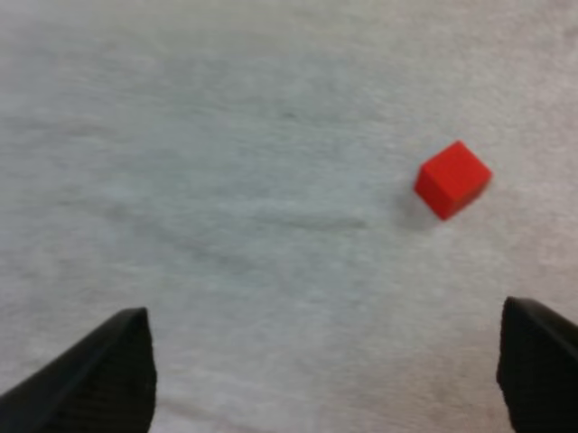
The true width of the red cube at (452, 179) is 5cm.
